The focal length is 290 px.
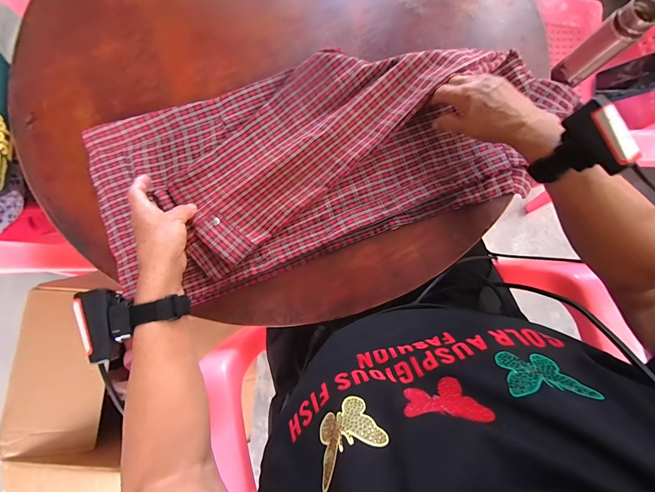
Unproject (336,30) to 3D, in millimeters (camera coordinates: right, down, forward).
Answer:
(14, -329, 445)

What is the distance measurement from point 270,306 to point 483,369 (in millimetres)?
260

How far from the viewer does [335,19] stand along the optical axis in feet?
1.476

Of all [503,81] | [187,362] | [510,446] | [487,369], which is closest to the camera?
[510,446]

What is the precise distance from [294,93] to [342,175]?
0.138m

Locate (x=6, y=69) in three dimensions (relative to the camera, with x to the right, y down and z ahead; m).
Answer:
(-0.506, -0.277, 0.458)

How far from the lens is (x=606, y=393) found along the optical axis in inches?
7.25

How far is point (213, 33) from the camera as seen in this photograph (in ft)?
1.474

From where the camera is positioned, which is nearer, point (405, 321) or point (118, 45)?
point (405, 321)

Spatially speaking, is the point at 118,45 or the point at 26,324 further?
the point at 26,324

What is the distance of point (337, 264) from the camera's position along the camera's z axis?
1.321 feet

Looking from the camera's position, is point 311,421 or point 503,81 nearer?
point 311,421

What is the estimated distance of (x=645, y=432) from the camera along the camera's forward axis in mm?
157

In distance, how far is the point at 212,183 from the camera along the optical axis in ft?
1.322

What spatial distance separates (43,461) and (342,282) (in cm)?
67.0

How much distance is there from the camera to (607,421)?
0.530ft

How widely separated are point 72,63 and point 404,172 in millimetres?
524

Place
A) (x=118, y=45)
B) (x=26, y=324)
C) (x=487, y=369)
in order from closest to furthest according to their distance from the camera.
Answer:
(x=487, y=369) < (x=118, y=45) < (x=26, y=324)

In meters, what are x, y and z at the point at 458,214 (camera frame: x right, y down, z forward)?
(0.182, -0.044, 0.404)

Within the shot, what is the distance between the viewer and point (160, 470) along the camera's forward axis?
251 millimetres

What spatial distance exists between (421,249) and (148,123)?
42.9cm

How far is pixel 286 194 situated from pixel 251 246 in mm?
88

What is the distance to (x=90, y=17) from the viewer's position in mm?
449
